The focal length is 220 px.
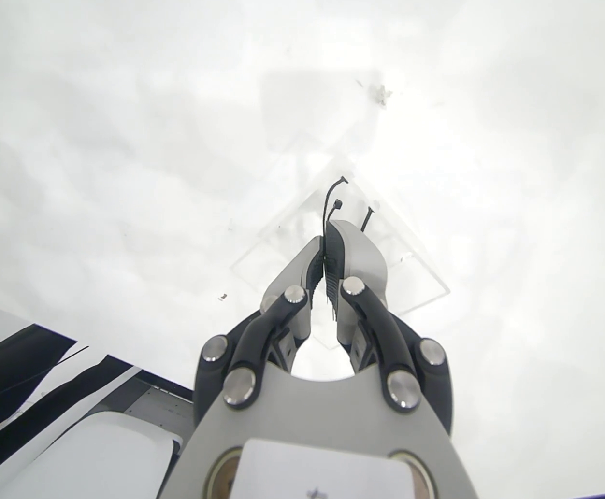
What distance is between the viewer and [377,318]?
0.075 metres

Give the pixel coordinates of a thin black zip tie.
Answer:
(327, 198)

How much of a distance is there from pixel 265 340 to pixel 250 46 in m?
0.145

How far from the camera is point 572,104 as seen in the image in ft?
0.290

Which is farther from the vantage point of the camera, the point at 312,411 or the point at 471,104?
the point at 471,104

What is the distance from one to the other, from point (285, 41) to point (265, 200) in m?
0.090

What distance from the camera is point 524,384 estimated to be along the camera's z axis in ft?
0.622

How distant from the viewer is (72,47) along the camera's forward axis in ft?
0.441

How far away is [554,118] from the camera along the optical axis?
3.66 inches

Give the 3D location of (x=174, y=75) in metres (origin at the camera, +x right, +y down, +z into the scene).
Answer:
(-0.075, -0.104, 0.129)

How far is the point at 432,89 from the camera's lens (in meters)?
0.101

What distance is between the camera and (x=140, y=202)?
18.3cm

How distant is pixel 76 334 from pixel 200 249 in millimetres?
260

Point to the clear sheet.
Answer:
(415, 276)

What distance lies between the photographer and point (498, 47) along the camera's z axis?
8.6 cm

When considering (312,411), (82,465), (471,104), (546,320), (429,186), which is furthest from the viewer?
(82,465)

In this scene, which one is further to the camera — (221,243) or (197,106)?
(221,243)

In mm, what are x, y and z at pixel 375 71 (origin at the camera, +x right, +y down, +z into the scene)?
(38, -94, 103)

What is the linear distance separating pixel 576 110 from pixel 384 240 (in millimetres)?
117
